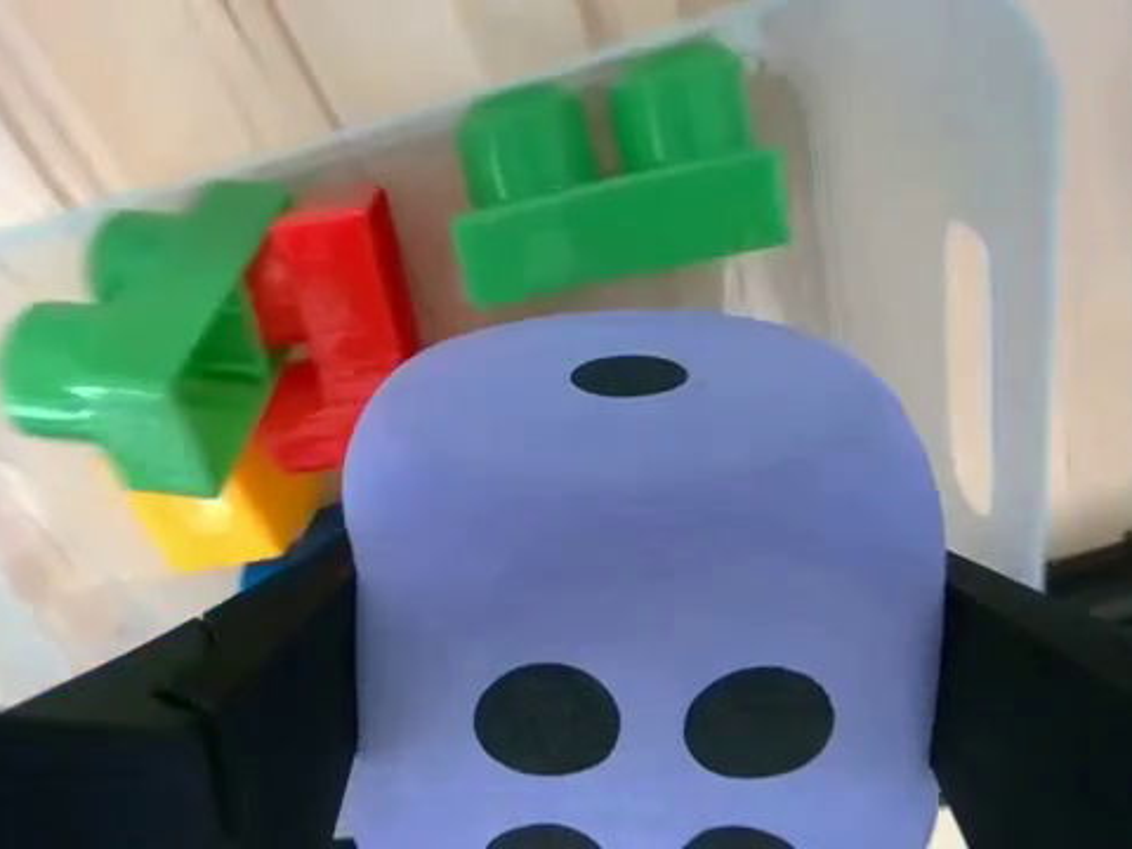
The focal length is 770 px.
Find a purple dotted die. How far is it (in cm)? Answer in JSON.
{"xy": [647, 522], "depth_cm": 8.0}
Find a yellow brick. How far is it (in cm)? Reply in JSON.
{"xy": [218, 531], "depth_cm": 17.2}
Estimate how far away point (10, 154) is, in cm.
18.0
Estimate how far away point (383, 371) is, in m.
0.160
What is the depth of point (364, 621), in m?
0.084
